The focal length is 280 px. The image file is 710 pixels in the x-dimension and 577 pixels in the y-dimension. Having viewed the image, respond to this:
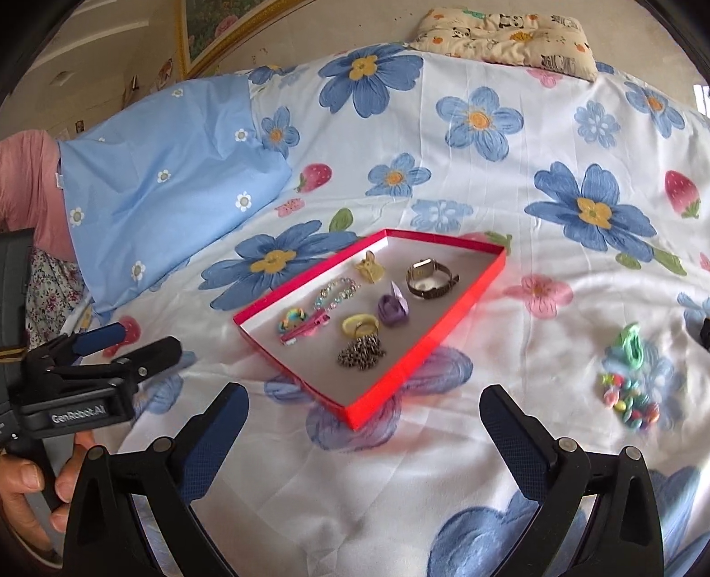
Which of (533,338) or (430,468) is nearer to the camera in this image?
(430,468)

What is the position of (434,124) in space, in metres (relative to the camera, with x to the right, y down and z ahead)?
(0.165, -0.353, 0.500)

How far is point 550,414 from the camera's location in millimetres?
145

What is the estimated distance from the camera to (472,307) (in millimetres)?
273

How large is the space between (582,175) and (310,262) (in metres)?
0.565

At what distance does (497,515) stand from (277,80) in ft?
3.444

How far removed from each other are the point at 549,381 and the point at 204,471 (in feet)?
0.749

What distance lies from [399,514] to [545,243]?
0.391 meters

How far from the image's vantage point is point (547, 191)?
432 mm

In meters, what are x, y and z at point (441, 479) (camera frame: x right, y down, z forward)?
(0.051, 0.111, 0.129)

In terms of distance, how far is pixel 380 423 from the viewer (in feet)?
0.586

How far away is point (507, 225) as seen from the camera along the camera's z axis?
0.398 metres

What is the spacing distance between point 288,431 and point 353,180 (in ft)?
1.929

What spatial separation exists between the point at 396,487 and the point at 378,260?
12.88 inches

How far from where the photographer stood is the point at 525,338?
0.217 metres

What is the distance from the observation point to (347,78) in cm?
54.0

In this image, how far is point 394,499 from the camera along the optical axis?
12.2 centimetres

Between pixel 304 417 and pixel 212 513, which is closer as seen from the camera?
pixel 212 513

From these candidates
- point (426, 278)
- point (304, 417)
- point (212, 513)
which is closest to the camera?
point (212, 513)

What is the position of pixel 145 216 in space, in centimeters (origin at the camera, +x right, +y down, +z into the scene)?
(-53.2, -19.0, 54.1)

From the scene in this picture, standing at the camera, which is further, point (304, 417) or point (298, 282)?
point (298, 282)

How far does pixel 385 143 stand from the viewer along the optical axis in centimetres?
57.9

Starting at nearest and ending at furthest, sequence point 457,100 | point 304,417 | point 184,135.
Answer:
point 304,417 → point 457,100 → point 184,135
